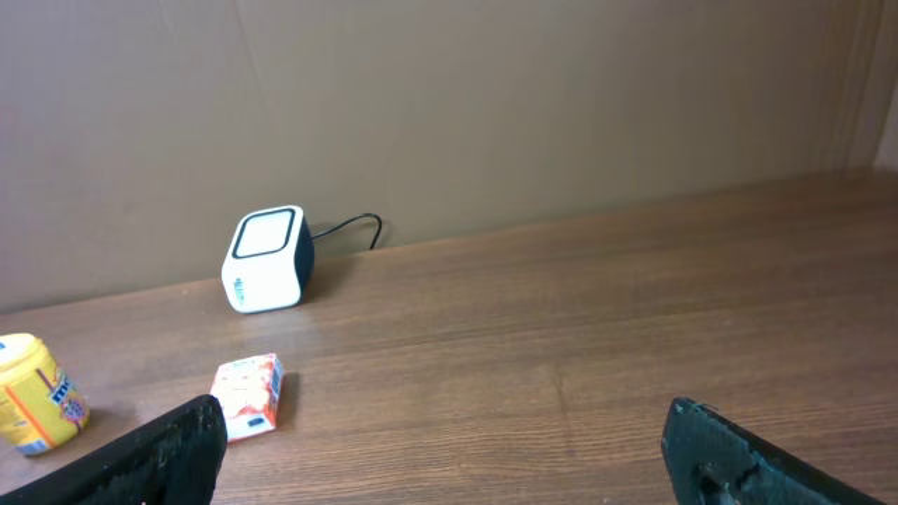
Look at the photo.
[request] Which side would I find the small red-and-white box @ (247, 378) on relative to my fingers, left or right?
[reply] left
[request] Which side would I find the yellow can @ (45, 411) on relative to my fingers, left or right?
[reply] left
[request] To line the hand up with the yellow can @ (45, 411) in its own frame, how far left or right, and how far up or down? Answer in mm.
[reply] left: 336 mm, down: 209 mm
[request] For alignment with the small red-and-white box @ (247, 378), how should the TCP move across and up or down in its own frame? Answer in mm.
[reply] left: 167 mm, down: 183 mm
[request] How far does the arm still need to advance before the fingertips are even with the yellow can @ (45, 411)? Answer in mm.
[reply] 214 mm
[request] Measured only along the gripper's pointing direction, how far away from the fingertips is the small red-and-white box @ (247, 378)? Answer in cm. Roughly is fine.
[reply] 23 cm
